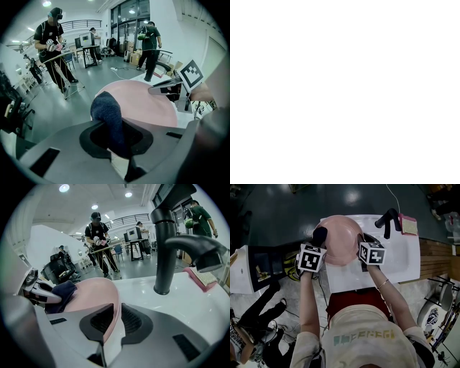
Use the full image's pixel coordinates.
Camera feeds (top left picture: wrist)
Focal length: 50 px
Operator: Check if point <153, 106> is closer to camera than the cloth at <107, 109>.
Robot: Nope
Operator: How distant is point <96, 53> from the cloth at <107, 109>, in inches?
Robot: 120.7 in
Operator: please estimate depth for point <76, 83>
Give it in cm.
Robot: 111.4 cm
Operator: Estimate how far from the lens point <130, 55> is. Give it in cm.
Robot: 238.3 cm
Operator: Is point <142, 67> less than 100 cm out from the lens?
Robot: Nope
